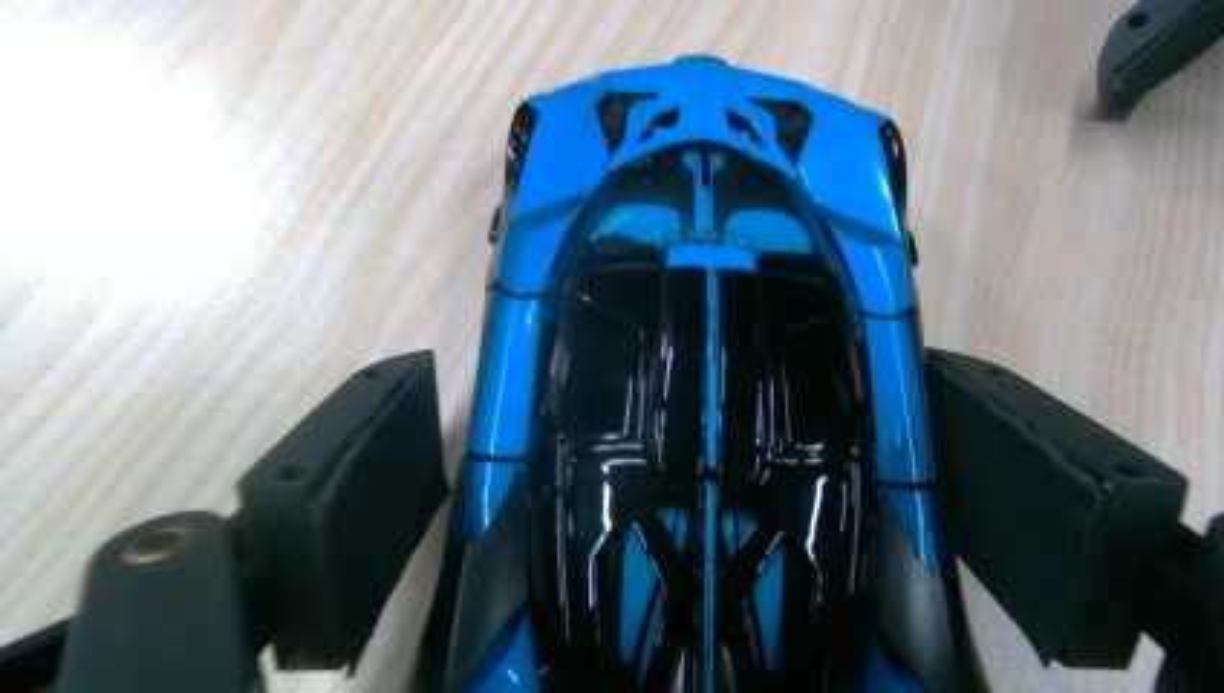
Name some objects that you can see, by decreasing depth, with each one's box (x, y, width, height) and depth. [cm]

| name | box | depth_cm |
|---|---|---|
| black plastic part | [1097, 0, 127, 121] | 12.0 |
| black plastic part | [488, 101, 52, 144] | 10.8 |
| black plastic part | [598, 92, 54, 61] | 10.7 |
| black plastic part | [753, 98, 61, 64] | 10.6 |
| black plastic part | [878, 121, 28, 107] | 10.5 |
| black plastic part | [407, 474, 121, 219] | 7.6 |
| black plastic part | [875, 505, 112, 188] | 7.4 |
| black plastic part | [927, 349, 259, 318] | 7.0 |
| black plastic part | [240, 352, 207, 318] | 6.9 |
| black plastic part | [55, 511, 205, 182] | 5.7 |

